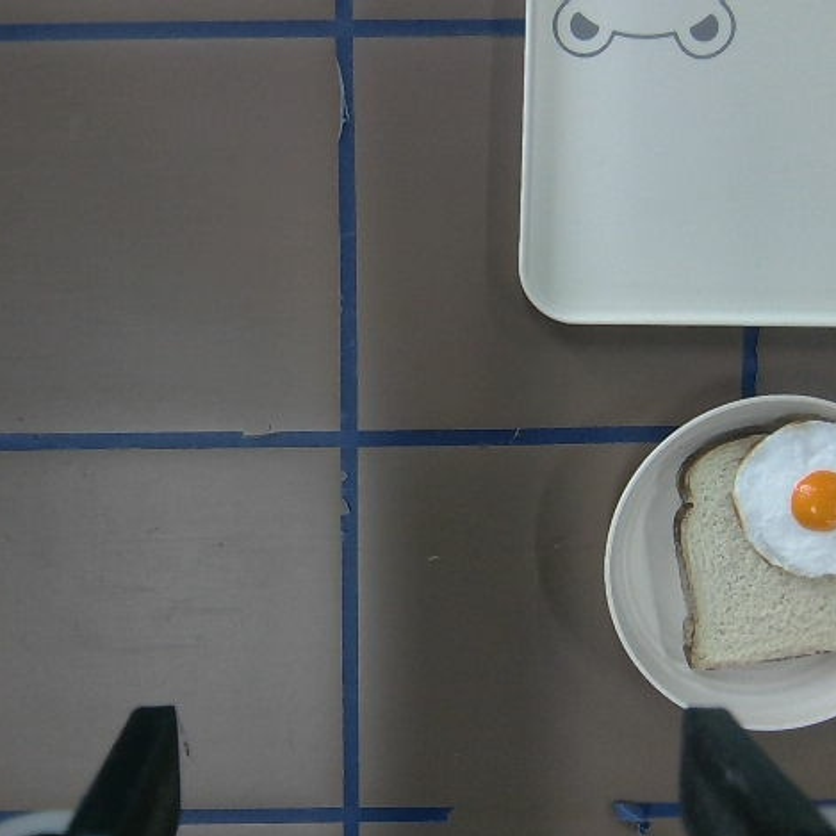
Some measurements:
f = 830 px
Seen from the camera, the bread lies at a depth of 0.49 meters.
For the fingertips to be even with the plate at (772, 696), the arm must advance 0.32 meters.
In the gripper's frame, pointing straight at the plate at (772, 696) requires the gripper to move down.
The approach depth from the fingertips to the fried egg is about 0.31 meters.
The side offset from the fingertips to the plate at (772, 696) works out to 0.23 meters right.
